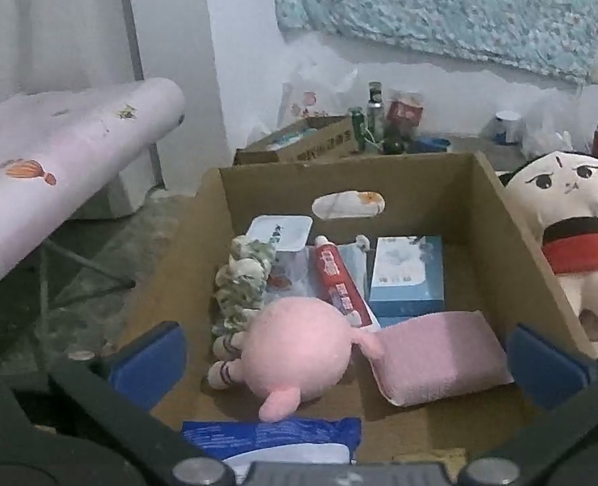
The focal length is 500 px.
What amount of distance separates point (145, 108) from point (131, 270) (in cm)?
45.5

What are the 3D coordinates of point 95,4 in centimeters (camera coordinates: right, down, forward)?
(-58.2, -63.9, 119.1)

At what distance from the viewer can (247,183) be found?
490mm

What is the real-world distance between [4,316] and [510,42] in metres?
1.797

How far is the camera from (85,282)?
3.972ft

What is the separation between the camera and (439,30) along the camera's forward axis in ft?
5.218

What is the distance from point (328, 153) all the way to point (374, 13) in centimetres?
61.7

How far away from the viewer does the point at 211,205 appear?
1.509 feet

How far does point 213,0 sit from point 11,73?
0.598 m

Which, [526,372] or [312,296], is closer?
[526,372]

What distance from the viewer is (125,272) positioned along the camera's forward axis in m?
1.231

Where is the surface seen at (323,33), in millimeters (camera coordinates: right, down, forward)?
(77, -756, 1702)

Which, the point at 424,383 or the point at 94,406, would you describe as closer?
the point at 94,406

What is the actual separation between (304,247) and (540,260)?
198 millimetres

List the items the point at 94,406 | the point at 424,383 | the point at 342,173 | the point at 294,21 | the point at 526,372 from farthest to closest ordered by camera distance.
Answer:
the point at 294,21, the point at 342,173, the point at 424,383, the point at 526,372, the point at 94,406

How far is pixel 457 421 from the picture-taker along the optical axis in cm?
32.6

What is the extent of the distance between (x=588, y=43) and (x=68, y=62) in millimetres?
1695

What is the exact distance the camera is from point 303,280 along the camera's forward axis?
1.376 ft

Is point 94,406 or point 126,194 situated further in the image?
point 126,194

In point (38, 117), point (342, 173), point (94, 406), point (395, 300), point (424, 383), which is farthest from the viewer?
point (38, 117)

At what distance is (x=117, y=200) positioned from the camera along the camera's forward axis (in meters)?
1.417

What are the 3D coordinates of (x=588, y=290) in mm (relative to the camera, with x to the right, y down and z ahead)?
(230, 42, 354)

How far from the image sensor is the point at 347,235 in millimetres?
496
